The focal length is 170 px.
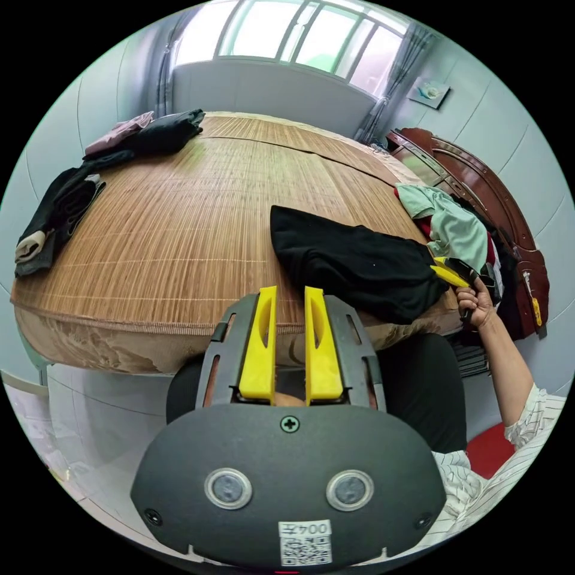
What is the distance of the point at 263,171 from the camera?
448 mm

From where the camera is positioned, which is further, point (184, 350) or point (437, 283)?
point (437, 283)

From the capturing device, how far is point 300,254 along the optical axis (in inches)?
10.84

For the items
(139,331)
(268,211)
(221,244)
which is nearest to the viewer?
(139,331)

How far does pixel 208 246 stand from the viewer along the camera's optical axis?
10.81 inches

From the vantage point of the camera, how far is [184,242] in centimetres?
26.6

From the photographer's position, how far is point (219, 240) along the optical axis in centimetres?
28.6

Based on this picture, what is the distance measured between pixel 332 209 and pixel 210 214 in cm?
32.2

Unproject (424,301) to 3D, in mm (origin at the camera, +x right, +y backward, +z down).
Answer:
(332, -335, 21)

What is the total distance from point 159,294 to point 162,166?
0.490 meters

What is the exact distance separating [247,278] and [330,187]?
0.472m

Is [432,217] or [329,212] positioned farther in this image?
[432,217]

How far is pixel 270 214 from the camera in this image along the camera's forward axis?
13.17 inches

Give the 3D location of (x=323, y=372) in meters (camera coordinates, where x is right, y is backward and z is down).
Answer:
(0.015, -0.069, 0.035)

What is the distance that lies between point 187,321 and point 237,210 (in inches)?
10.03

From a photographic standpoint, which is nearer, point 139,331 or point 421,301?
point 139,331

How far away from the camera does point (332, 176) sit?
0.568 metres

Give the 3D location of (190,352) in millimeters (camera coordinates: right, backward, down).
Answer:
(-152, -227, 92)

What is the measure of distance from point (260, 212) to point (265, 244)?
99 mm

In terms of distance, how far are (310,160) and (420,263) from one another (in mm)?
595

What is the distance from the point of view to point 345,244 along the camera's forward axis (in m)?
0.354

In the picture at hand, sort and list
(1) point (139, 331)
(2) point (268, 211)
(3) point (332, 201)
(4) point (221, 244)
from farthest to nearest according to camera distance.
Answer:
(3) point (332, 201) > (2) point (268, 211) > (4) point (221, 244) > (1) point (139, 331)

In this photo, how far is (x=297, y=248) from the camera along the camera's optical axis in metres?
0.289
